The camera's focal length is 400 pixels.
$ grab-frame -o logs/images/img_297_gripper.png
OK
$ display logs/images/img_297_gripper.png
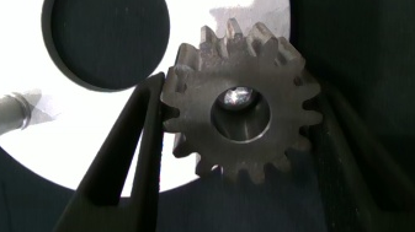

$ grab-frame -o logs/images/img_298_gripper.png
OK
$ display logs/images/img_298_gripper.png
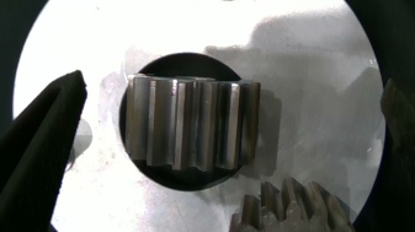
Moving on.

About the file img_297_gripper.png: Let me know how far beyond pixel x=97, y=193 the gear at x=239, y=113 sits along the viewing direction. My estimate is 3.6 cm.
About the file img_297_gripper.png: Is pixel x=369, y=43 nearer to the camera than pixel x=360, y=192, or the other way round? Pixel x=360, y=192.
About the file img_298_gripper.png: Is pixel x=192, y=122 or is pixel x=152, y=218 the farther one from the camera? That's pixel x=152, y=218.
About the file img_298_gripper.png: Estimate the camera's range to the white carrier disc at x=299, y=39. Roughly 13.1 cm from the viewpoint.
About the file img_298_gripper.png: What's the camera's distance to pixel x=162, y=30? The depth is 13.4 cm.
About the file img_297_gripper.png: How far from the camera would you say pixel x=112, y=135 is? 9.2 cm from the camera.
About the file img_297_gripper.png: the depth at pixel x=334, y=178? Roughly 9.3 cm.
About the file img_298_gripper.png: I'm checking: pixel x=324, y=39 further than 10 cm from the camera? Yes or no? Yes.
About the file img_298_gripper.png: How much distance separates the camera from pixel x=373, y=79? 13.0 cm from the camera.
